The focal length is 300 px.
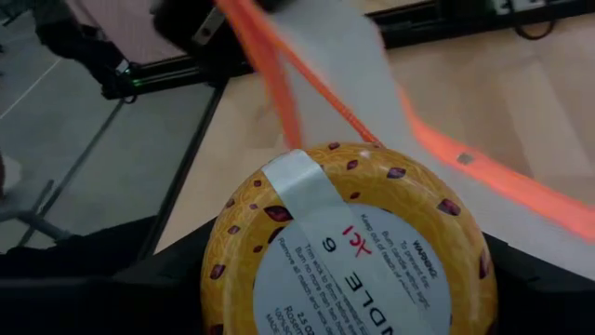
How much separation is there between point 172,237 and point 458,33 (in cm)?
44.1

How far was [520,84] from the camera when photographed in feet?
1.059

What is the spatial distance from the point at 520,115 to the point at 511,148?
44 mm

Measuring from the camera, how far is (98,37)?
1.764 ft

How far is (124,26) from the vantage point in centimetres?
55.5

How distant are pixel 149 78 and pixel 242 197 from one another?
2.040 ft

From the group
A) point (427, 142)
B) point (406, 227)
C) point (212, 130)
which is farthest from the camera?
point (212, 130)

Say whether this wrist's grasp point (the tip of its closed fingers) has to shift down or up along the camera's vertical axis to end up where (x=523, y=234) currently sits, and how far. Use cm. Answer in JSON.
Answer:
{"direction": "down", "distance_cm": 3.3}

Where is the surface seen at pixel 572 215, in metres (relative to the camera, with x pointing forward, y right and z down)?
(0.233, 0.212, 0.036)

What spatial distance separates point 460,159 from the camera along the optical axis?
291 mm

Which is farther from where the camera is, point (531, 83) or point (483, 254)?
point (531, 83)

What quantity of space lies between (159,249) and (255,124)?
198 millimetres

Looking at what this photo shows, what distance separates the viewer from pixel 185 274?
0.062 meters

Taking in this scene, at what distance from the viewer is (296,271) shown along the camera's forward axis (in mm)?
56

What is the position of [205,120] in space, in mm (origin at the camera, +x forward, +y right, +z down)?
(461, -144, -73)

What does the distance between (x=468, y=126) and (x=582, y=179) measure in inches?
4.02

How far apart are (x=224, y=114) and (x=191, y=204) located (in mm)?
154

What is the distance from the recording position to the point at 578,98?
29.3 cm

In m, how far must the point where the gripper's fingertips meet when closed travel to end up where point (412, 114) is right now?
0.273

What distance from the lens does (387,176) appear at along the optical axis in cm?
5.7

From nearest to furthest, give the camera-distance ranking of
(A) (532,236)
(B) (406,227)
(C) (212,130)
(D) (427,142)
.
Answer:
1. (B) (406,227)
2. (A) (532,236)
3. (D) (427,142)
4. (C) (212,130)

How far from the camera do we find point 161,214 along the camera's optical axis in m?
0.372

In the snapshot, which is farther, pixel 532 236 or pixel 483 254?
pixel 532 236

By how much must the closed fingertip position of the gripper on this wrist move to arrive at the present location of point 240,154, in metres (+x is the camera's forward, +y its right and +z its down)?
(0.283, -0.088, -0.036)

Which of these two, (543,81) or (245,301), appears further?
(543,81)

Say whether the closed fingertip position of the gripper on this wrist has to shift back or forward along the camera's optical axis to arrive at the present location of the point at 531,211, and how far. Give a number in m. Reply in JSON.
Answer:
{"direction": "forward", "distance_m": 0.134}

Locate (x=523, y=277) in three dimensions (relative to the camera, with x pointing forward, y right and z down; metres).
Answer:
(0.060, 0.045, 0.022)
